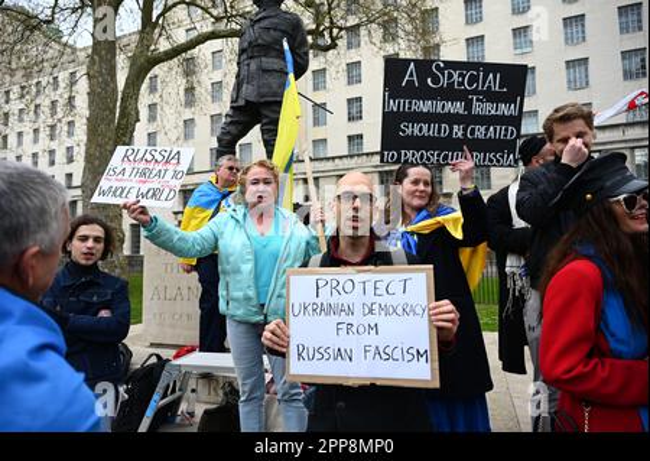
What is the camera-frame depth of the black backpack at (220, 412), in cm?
339.1
